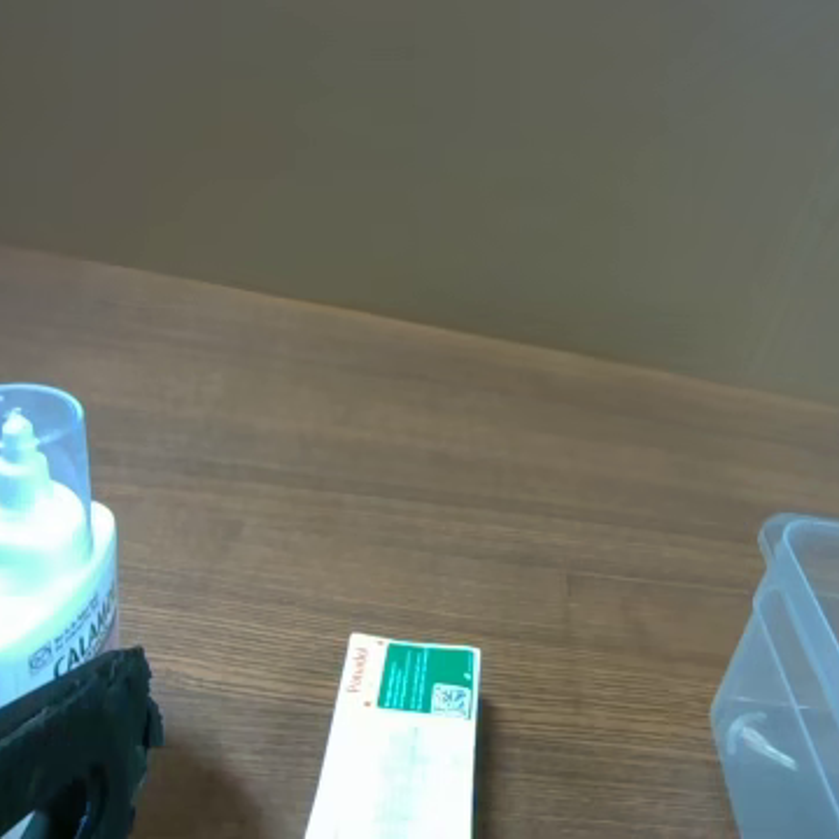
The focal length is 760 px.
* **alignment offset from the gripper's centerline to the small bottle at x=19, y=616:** 124 mm to the left and 53 mm down
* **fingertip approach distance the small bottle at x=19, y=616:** 75 mm
